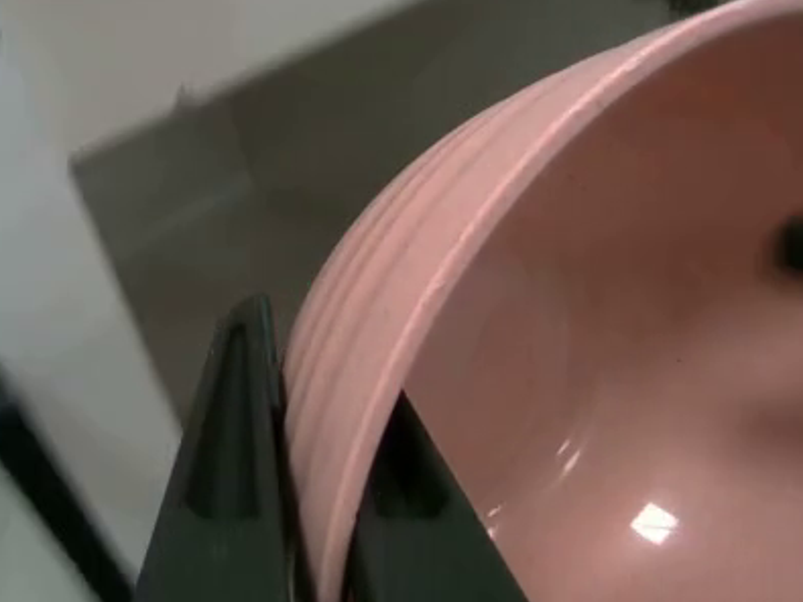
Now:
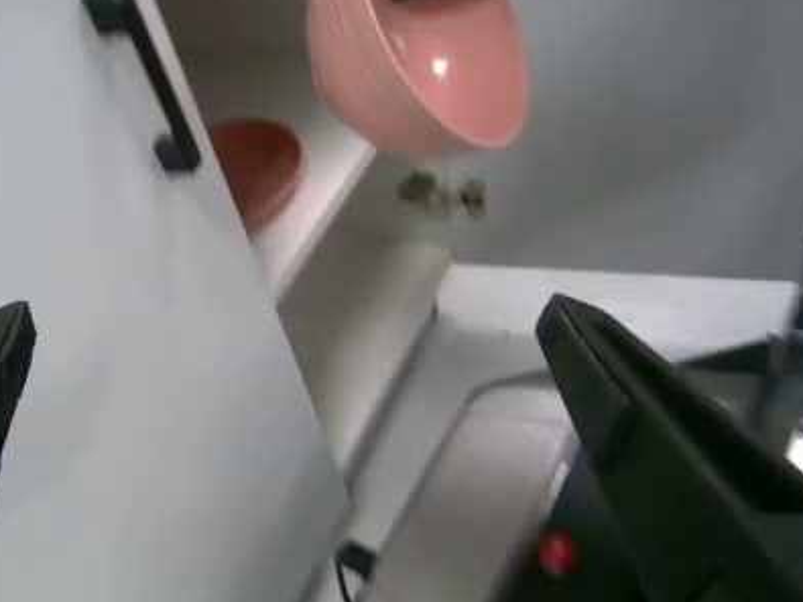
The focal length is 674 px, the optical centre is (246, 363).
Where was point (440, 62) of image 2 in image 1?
[657, 510]
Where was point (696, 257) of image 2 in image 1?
out of view
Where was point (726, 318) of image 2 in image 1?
out of view
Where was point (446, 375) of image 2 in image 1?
out of view
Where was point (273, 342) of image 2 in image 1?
out of view
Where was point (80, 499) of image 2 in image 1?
out of view
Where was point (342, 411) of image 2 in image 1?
out of view
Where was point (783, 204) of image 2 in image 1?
out of view
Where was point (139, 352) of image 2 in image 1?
out of view
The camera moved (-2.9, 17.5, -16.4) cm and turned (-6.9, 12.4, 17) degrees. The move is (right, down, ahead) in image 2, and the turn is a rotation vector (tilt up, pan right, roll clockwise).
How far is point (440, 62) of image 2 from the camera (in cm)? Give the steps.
Same point in image 1: (657, 510)
Lens distortion: small
With the camera's turn undone = (657, 510) rotated by (6.9, -12.4, -17) degrees = (487, 325)
Disparity in y = 325 − 62 = 263 px
Pixels from centre = 325 − 363 = -38 px
Depth = (focal length × move down − pixels from centre × move ahead) / disparity = (674 × 17.5 − (-38) × (-16.4)) / 263 = (11795 − 623.2) / 263 = 11171.8 / 263 = 42.5 cm
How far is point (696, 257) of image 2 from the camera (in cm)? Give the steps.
Same point in image 1: out of view, so can't triangulate
Depth by eye ≈ 76.0 cm
